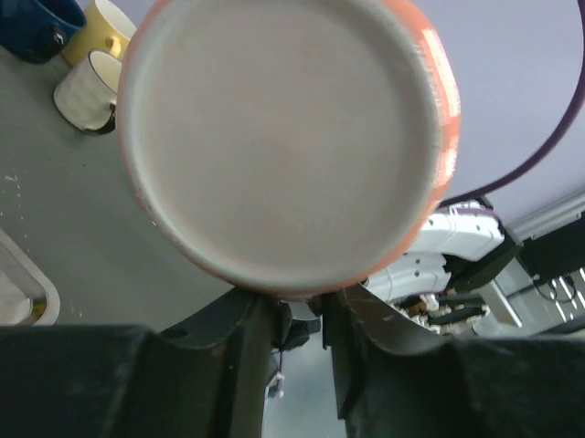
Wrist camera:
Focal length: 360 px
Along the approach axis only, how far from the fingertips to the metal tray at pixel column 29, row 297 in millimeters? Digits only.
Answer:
72
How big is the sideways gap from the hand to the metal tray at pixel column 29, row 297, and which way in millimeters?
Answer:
251 to the left
